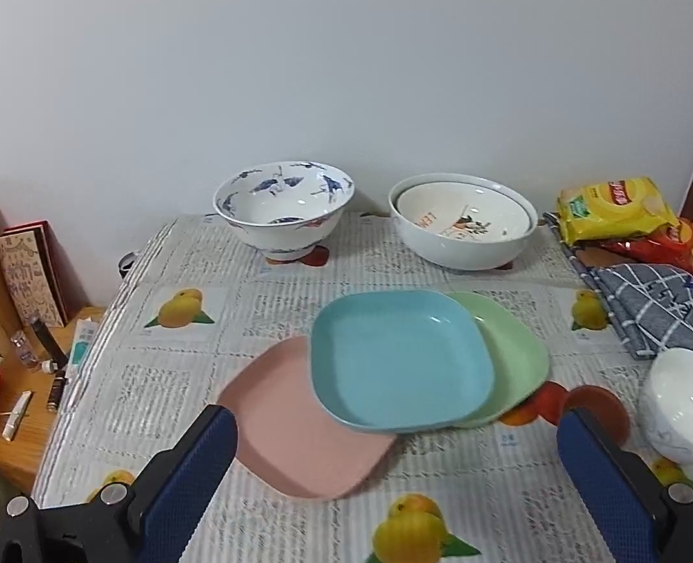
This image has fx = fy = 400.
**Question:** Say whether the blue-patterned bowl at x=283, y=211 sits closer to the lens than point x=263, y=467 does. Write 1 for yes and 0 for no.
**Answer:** 0

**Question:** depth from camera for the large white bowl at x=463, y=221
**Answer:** 55.4 cm

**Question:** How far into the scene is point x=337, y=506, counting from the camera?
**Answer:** 26.2 cm

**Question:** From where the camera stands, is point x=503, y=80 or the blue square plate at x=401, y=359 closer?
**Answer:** the blue square plate at x=401, y=359

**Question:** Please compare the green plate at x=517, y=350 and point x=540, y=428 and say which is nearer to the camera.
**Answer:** point x=540, y=428

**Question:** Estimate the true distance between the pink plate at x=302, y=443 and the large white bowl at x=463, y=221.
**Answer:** 39.1 cm

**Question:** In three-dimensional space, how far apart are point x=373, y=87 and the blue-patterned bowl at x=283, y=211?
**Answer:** 21.6 cm

